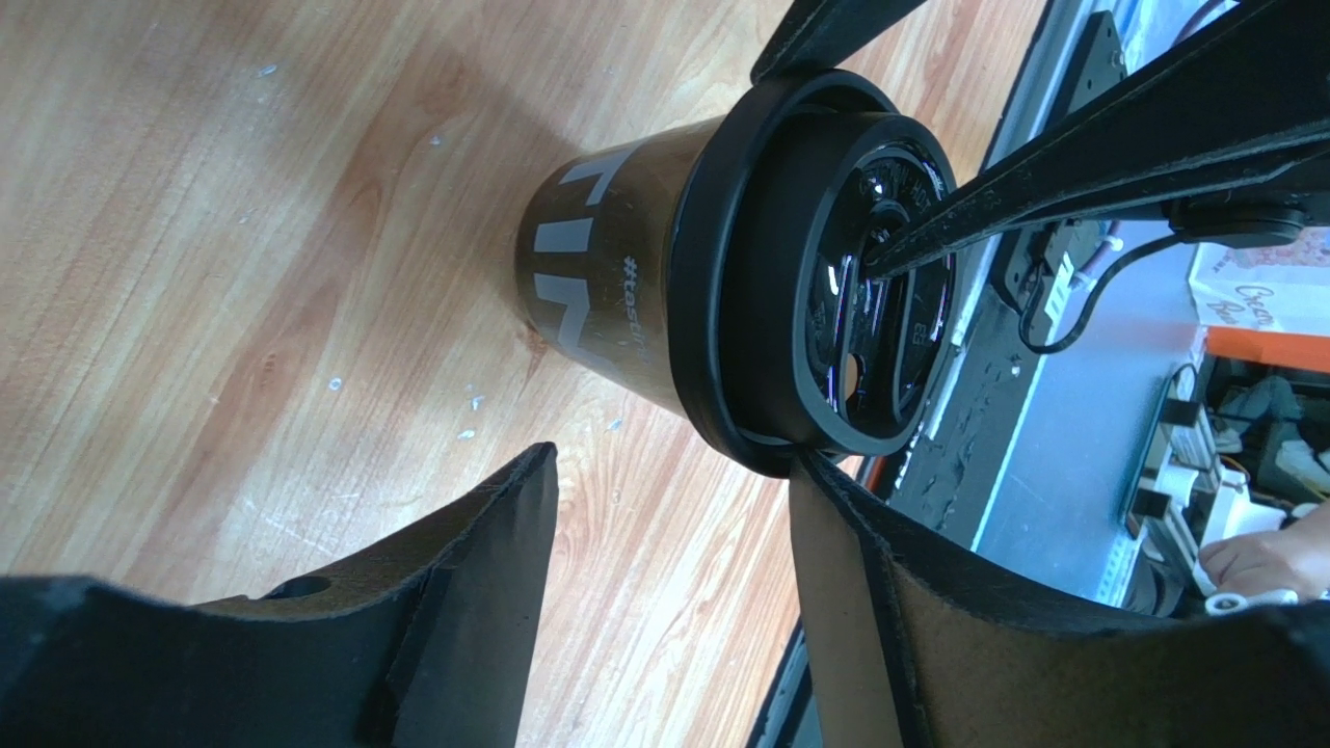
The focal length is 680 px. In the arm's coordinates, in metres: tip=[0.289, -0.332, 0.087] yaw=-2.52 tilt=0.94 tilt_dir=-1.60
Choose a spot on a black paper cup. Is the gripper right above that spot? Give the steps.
Black paper cup: at (601, 281)
Going straight down, the gripper lands at: (511, 404)
Gap right in the picture ≈ -0.007 m (as if seen from straight overhead; perspective puts the point's pixel right of the landing spot)
Gap up in the picture ≈ 0.040 m
Picture right, in the arm's axes = (cos(yaw), sin(yaw)) = (cos(-2.52), sin(-2.52)) = (-0.813, -0.582)
Picture up, in the arm's axes = (-sin(yaw), cos(yaw)) = (0.582, -0.813)
Move = gap right × picture right + gap up × picture up = -0.007 × (-0.813, -0.582) + 0.040 × (0.582, -0.813) = (0.029, -0.028) m
New position = tip + move = (0.289, -0.332) + (0.029, -0.028) = (0.318, -0.360) m
Length of the move = √(0.029² + (-0.028)²) = 0.040 m
Lined up (within 0.02 m)? 0.040 ≥ 0.02, so no
